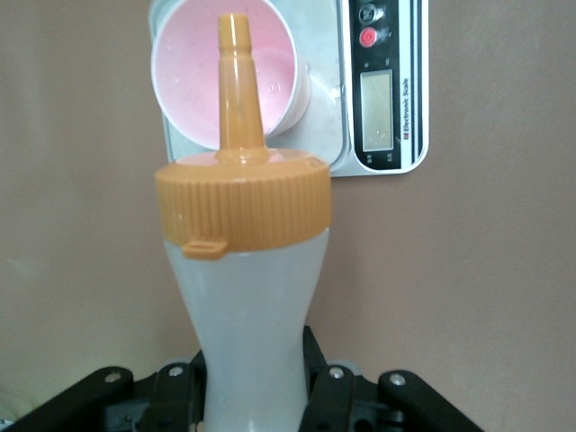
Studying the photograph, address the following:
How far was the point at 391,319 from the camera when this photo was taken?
0.30m

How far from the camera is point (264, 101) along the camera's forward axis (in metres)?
0.24

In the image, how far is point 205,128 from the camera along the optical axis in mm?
183

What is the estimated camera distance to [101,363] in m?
0.40

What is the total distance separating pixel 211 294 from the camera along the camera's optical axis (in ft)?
0.33

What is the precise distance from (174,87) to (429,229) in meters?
0.21

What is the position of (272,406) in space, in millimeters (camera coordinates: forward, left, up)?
(114, 6, -62)

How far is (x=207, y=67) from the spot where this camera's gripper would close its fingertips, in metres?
0.14

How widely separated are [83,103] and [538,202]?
0.40 metres

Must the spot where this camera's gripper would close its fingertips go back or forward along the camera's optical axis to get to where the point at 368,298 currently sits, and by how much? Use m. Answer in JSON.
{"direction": "forward", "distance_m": 0.133}

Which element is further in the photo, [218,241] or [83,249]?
[83,249]

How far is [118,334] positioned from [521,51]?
0.45 m

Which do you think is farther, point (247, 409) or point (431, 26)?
point (431, 26)

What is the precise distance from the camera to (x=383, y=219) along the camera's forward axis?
0.28 m

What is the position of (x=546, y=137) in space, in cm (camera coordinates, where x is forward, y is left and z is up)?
(23.9, -17.8, 5.6)

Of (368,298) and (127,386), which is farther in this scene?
(368,298)

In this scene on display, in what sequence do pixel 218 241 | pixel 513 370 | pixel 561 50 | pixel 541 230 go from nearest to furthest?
1. pixel 218 241
2. pixel 561 50
3. pixel 541 230
4. pixel 513 370

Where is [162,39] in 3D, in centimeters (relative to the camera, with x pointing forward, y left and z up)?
(17.3, 6.4, 8.9)

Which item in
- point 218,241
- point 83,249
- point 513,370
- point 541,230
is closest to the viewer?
point 218,241

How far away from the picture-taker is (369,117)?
249mm

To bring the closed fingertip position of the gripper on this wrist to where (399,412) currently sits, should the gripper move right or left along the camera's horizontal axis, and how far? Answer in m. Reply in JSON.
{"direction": "right", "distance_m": 0.043}

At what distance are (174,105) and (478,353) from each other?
0.956 ft

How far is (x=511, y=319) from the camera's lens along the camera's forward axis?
0.27 meters

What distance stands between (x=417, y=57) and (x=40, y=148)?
36.8 centimetres

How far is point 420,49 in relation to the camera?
0.23 m

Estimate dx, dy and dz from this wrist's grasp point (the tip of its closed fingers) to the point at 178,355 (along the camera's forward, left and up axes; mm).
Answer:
(203, 107, -86)

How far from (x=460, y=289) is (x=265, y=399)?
0.711 feet
